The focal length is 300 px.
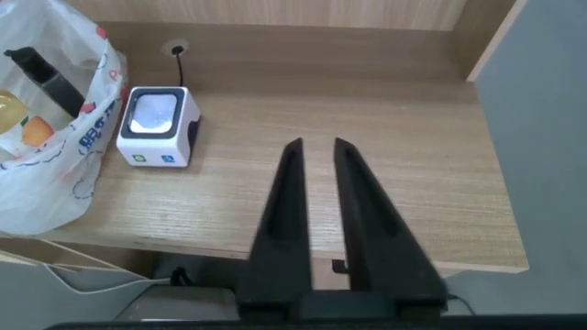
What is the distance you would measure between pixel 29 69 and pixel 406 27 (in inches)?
26.08

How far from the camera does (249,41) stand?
628 millimetres

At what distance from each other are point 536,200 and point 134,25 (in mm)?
1531

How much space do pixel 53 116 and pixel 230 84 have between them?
1.032ft

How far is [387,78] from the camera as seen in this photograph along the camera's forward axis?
56.3cm

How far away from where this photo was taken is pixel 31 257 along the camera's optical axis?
902 millimetres

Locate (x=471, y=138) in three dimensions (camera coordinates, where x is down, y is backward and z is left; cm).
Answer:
(-4.4, -49.2, -29.0)

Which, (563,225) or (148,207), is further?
(563,225)

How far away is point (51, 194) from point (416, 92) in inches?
23.27

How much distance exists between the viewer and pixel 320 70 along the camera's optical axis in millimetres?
578

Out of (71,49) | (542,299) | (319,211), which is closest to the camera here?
(319,211)

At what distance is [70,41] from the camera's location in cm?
52.6

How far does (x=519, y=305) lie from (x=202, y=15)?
132.5 cm

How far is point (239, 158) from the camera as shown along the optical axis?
1.570 feet

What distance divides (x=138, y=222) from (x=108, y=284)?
33.20 inches

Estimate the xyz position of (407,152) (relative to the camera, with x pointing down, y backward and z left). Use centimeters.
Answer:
(-2.1, -48.0, -18.0)

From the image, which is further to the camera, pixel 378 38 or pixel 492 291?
pixel 492 291

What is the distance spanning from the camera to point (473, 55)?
525 millimetres

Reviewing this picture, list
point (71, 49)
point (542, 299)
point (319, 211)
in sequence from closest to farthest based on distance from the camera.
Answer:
point (319, 211)
point (71, 49)
point (542, 299)

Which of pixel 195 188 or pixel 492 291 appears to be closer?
pixel 195 188

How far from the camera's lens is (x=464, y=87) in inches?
21.48

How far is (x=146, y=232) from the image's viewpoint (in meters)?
0.420

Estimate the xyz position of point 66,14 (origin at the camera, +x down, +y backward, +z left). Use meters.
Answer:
(-0.244, -0.479, 0.368)
